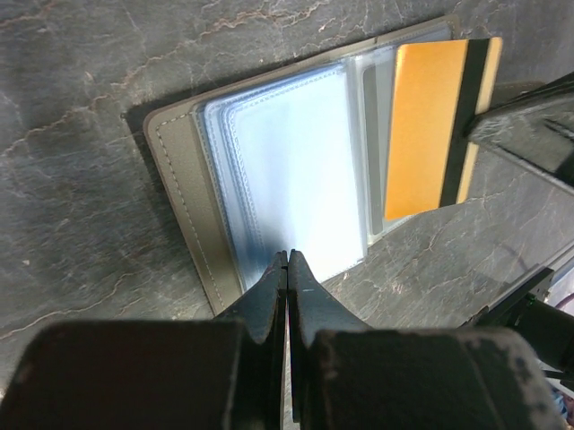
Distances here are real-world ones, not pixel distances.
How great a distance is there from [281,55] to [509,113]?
0.117m

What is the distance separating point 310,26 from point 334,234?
0.287 feet

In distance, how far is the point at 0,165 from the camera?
0.088m

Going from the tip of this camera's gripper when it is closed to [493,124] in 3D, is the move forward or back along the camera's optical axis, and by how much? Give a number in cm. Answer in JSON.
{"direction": "forward", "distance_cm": 2.1}

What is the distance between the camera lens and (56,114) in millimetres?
92

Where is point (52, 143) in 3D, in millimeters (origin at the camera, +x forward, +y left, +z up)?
(93, 64, 19)

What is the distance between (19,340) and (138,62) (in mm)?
90

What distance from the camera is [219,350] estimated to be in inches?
1.25

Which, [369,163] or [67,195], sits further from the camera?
[369,163]

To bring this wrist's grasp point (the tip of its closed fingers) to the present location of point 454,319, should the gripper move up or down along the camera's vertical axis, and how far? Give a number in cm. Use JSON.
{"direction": "down", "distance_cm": 7.7}

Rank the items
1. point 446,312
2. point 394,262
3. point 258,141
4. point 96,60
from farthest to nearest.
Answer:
point 446,312
point 394,262
point 258,141
point 96,60

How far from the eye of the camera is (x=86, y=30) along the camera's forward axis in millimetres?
90

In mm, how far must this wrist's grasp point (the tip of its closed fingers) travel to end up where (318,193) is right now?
32

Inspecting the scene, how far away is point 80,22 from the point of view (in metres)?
0.088

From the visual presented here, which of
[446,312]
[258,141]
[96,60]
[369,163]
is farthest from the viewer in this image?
[446,312]

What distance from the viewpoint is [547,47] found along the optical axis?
253 mm

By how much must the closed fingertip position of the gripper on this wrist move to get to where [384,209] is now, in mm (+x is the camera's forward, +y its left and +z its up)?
(31, -49, 23)

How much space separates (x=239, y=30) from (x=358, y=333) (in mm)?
110

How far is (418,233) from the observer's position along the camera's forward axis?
0.229 metres

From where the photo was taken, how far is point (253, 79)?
120 mm

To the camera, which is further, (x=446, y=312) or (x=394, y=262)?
(x=446, y=312)

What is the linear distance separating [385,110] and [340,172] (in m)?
0.035

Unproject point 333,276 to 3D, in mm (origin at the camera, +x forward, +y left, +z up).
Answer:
(179, -21, -31)

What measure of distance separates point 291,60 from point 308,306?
9.0cm

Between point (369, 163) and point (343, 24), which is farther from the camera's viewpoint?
point (369, 163)

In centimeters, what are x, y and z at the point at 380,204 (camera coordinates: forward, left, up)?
(17.7, -4.4, 0.6)

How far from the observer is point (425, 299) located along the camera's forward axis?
0.888ft
